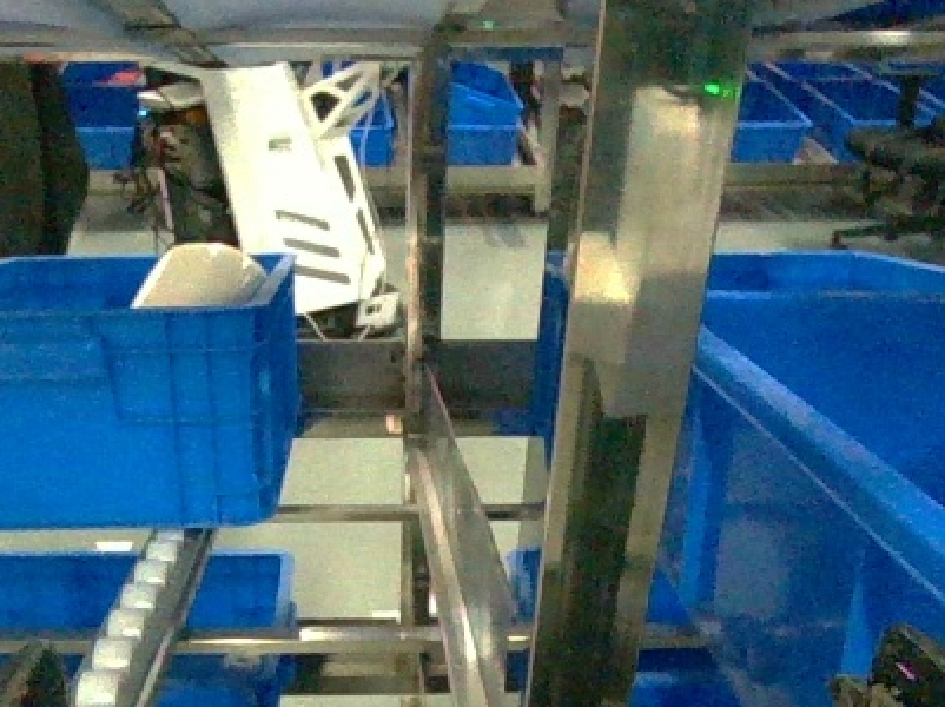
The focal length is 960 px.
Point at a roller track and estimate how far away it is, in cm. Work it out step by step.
Position in the image: (116, 663)
Edge pixels: (88, 657), (159, 682)
Apparent size = sqrt((159 - 88)**2 + (682 - 657)**2) = 75 px
Actual size ~ 4.4 cm
Depth = focal length * actual size / apparent size = 960 * 4.4 / 75 = 56.3 cm
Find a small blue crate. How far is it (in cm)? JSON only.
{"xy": [45, 394], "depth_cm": 65.4}
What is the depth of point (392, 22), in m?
0.651
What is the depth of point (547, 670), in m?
0.336
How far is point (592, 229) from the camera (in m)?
0.259
